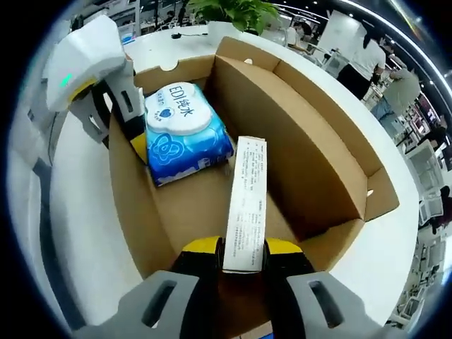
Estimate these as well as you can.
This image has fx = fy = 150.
The white carton at <245, 233> is approximately 27 mm in width.
Looking at the wipes pack at <187, 139> and the box at <325, 169>, the one further back is the wipes pack.
